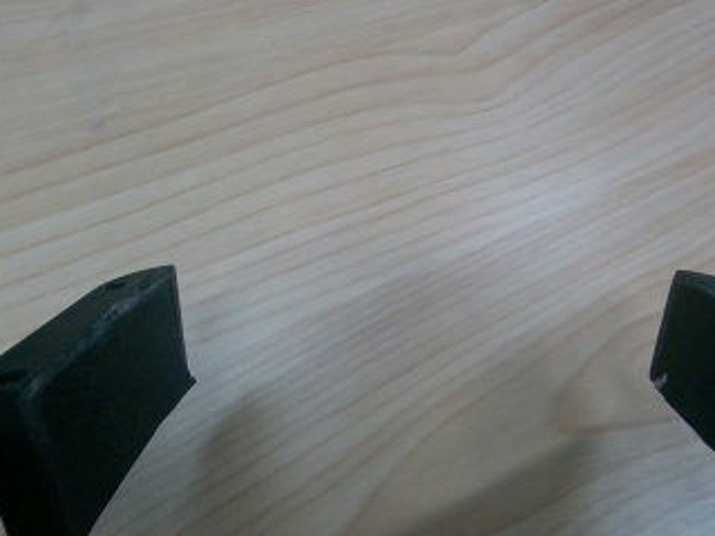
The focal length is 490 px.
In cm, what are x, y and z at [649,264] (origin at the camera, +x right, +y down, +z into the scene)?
(7.8, -0.1, 12.6)

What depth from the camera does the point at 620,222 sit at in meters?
0.133

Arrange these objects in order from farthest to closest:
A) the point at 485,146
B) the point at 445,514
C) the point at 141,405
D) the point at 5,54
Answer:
the point at 5,54, the point at 485,146, the point at 445,514, the point at 141,405

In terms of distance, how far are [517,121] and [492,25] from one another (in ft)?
0.165

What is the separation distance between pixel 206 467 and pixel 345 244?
0.063 metres

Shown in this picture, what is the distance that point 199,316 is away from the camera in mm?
122

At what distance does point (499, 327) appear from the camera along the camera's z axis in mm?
118

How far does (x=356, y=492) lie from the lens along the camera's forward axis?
0.330 feet

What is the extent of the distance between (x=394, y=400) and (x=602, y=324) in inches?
2.18

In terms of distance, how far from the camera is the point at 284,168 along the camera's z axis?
145 millimetres

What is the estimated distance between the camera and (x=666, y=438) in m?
0.104

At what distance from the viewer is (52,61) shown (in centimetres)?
17.2

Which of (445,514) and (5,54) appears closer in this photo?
(445,514)

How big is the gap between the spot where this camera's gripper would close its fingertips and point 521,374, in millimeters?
31

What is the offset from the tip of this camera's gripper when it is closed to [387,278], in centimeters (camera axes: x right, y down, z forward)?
(-0.5, -0.5, 1.3)

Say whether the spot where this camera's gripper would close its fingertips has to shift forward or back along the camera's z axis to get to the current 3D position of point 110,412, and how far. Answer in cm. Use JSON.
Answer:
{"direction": "back", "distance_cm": 4.3}

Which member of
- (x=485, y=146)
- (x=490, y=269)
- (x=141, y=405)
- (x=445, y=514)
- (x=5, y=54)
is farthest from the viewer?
(x=5, y=54)

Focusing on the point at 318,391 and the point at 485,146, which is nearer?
the point at 318,391

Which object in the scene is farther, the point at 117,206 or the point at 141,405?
the point at 117,206

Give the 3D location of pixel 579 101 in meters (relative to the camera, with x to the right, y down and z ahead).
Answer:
(0.074, -0.055, 0.158)

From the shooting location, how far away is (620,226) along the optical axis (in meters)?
0.133

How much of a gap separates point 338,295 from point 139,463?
0.057 metres

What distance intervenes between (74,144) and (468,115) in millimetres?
123

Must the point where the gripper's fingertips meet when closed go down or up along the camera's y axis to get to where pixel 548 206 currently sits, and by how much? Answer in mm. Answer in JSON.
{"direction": "up", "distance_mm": 25}

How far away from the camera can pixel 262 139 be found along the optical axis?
151 millimetres

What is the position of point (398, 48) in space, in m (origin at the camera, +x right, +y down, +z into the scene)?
(0.015, -0.079, 0.172)
